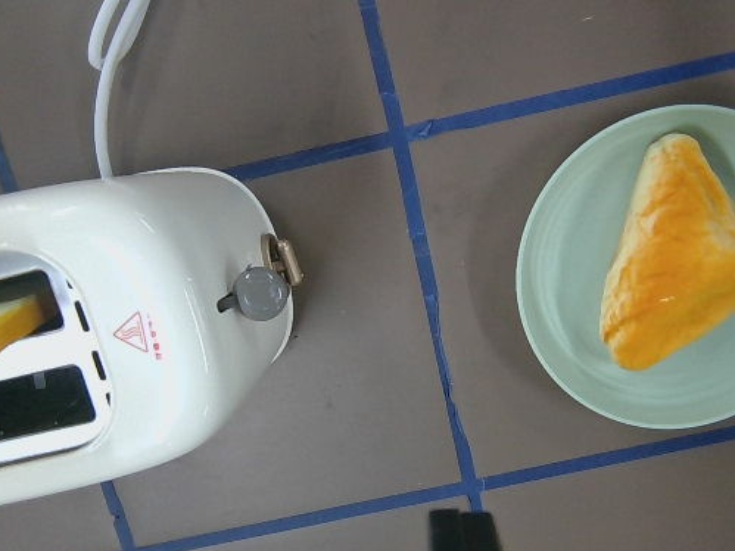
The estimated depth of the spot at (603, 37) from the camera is 410 mm.
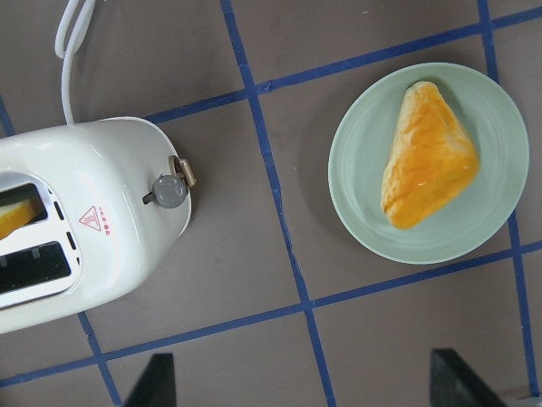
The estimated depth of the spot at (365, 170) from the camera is 435 mm.
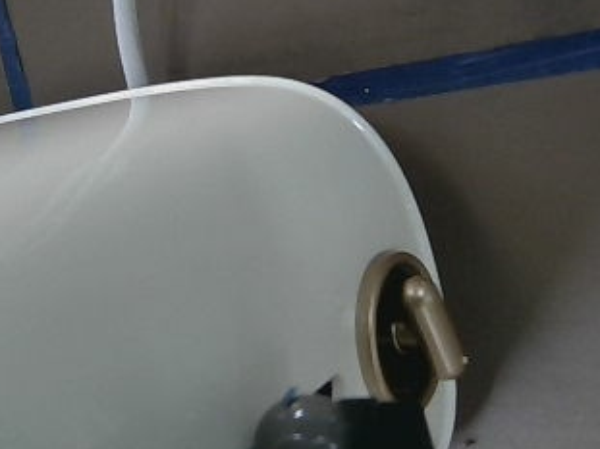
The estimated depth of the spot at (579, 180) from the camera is 232 mm.
